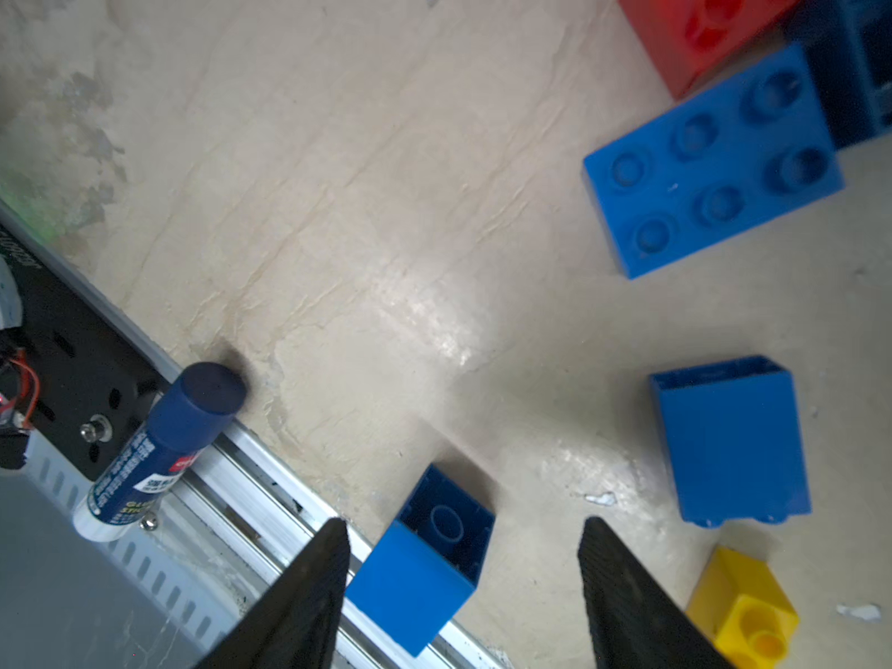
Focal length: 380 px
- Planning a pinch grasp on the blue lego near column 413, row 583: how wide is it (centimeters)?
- 3.1 centimeters
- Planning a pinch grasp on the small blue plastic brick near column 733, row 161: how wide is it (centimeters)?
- 3.1 centimeters
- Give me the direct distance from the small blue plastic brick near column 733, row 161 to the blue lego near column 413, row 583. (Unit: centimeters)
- 13.9 centimeters
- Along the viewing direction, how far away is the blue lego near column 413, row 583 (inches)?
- 4.6 inches
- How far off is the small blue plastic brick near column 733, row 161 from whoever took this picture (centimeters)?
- 8.7 centimeters
